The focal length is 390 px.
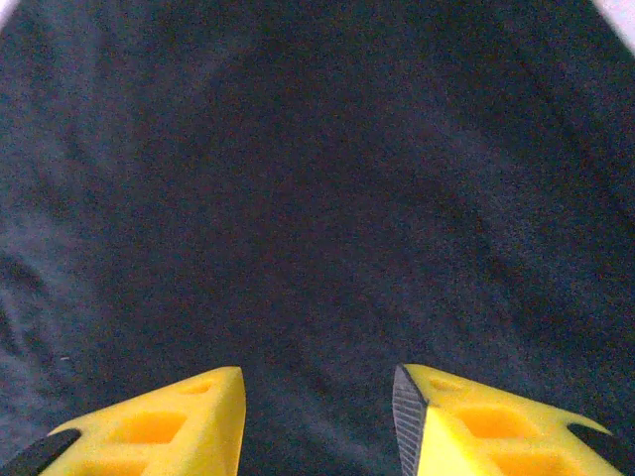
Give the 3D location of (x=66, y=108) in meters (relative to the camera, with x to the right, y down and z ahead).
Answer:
(-0.148, -0.079, 0.233)

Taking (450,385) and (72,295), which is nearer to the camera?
(450,385)

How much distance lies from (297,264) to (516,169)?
0.09 meters

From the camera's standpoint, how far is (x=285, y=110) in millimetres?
164

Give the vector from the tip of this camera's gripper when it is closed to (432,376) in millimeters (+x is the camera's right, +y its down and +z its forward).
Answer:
(24, -6, -11)

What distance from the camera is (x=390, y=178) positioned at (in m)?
0.14

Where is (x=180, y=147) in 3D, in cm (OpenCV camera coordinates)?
(-6.5, -4.5, 19.2)

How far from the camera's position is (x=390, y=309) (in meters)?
0.14

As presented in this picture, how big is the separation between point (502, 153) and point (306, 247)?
0.261 feet

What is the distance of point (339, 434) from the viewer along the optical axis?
0.15 meters

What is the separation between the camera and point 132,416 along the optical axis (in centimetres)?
6.9

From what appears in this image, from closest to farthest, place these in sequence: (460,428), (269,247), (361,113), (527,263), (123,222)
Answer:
(460,428)
(527,263)
(361,113)
(269,247)
(123,222)

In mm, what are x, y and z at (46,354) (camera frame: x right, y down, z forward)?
(-171, 74, 248)

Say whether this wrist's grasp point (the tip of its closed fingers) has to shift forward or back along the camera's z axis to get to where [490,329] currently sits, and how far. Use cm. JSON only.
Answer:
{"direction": "forward", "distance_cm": 3.7}

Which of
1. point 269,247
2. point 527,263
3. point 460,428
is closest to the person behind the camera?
point 460,428

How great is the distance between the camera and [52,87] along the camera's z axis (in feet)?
0.79

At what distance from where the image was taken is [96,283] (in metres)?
0.22

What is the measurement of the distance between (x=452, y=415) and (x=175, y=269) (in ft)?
0.52

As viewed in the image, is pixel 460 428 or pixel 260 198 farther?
pixel 260 198

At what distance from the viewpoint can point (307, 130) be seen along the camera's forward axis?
159mm

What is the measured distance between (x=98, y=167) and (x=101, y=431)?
194 millimetres

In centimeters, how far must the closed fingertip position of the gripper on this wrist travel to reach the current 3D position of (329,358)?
6.6

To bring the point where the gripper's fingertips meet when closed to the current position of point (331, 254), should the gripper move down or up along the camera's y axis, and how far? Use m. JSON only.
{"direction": "up", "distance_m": 0.029}

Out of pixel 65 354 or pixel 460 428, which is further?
pixel 65 354

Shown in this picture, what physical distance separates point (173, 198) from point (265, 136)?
6.1cm

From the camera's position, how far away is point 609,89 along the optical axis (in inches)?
4.47
